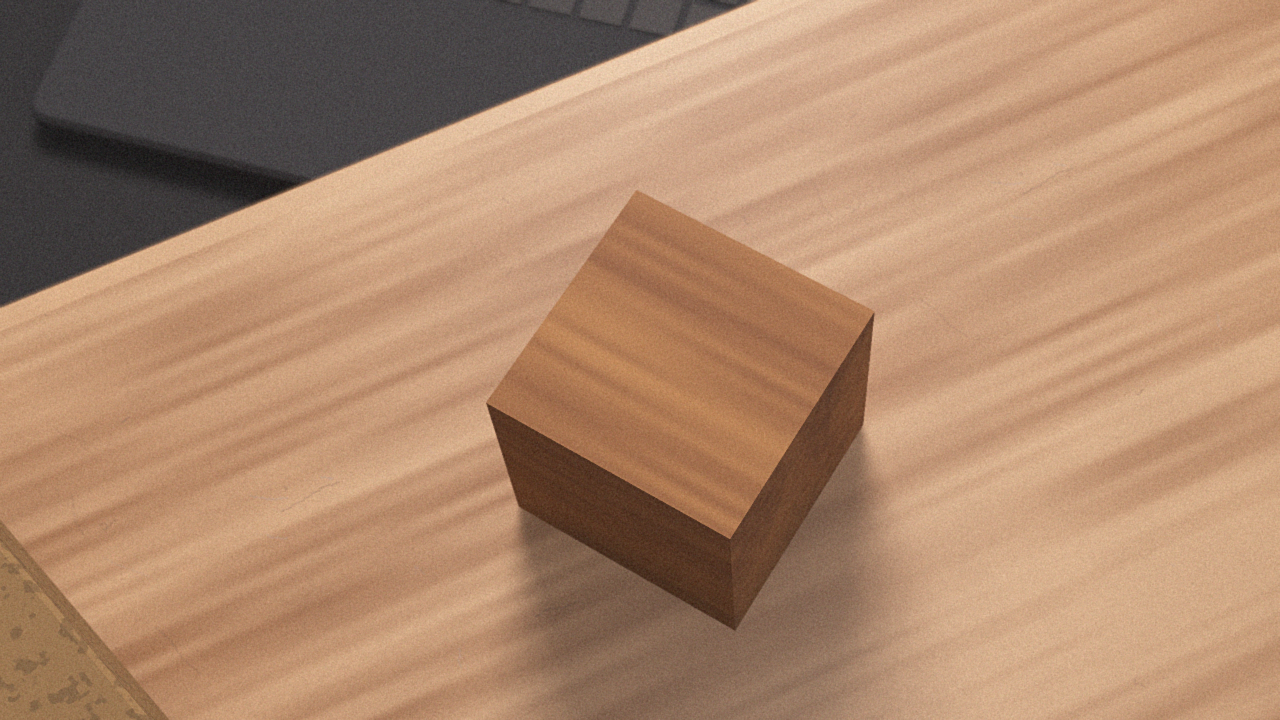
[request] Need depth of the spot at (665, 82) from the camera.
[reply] 352mm.
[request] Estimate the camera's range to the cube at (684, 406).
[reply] 280mm.
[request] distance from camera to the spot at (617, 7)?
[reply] 720mm.
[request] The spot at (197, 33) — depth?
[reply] 727mm.
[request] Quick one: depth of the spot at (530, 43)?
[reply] 717mm.
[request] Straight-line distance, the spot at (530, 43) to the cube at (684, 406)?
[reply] 455mm.
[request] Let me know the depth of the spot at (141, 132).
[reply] 710mm.
